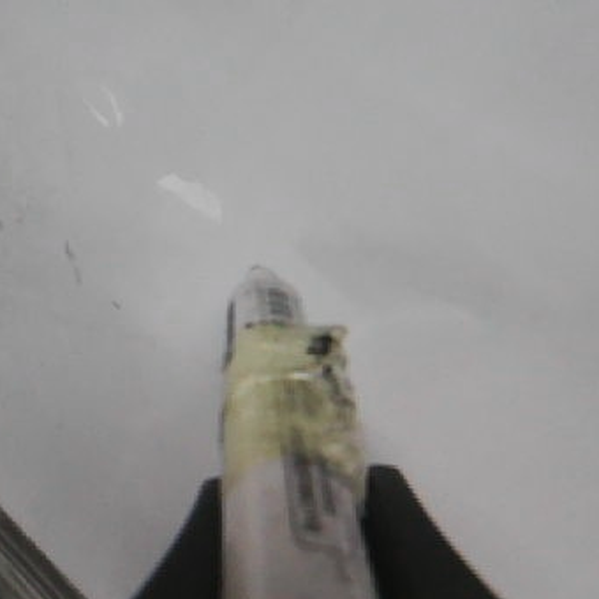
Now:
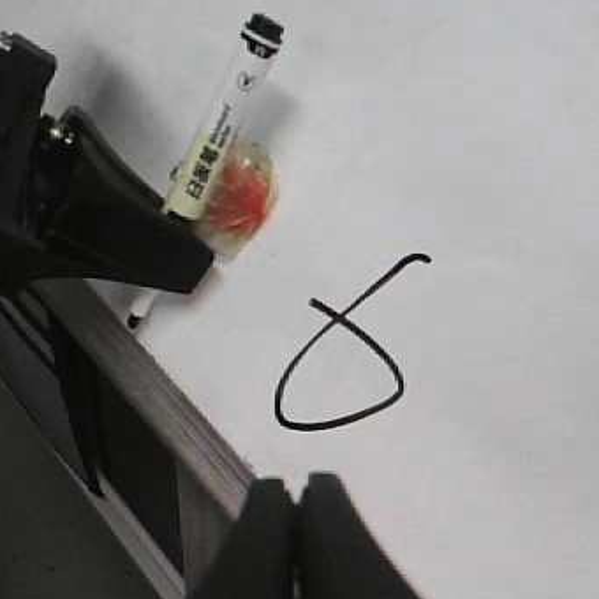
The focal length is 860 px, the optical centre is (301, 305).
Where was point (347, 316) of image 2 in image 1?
hidden
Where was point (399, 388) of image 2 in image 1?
hidden
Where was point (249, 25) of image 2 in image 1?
moved
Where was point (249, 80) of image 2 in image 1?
moved
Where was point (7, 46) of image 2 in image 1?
moved
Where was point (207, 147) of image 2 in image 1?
moved
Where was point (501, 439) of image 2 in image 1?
hidden
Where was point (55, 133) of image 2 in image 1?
moved
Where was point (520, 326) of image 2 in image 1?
[487, 397]
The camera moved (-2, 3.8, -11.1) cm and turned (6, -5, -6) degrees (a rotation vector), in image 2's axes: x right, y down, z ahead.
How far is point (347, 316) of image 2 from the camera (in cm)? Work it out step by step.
In image 1: hidden, so can't triangulate
Depth by eye ≈ 32.6 cm
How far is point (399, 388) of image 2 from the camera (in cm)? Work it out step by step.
In image 1: hidden, so can't triangulate
Depth by eye ≈ 31.2 cm
